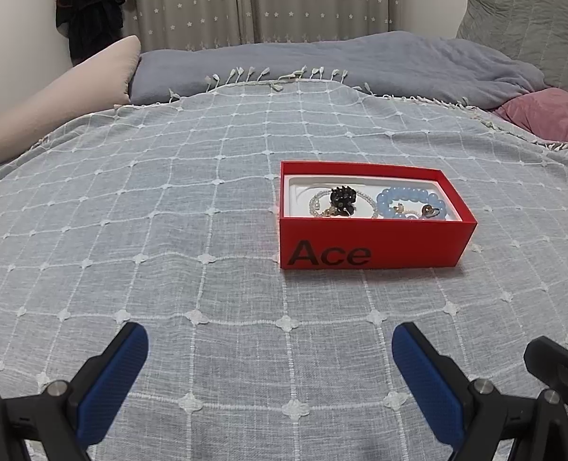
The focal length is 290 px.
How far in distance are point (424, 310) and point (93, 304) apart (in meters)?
0.297

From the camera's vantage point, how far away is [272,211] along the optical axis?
321 mm

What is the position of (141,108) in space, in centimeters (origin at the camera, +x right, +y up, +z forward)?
(-36.2, 32.1, 64.2)

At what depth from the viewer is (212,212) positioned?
32.1cm

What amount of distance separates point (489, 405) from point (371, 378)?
14.1 centimetres

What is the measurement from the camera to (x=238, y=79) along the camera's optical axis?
27.07 inches

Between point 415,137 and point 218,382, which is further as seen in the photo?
point 415,137

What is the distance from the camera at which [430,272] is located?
9.95 inches

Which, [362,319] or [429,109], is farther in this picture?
[429,109]

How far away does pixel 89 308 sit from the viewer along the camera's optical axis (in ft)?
0.725

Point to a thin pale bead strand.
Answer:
(319, 203)

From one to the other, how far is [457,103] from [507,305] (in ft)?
2.388

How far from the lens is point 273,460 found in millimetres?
138

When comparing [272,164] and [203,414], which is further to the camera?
[272,164]

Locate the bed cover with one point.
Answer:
(204,239)

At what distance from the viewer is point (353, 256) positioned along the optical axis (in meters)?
0.247

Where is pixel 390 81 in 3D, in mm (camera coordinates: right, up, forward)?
(297, 412, 696)

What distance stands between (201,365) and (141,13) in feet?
8.052

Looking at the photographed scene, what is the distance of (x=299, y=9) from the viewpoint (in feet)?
5.798
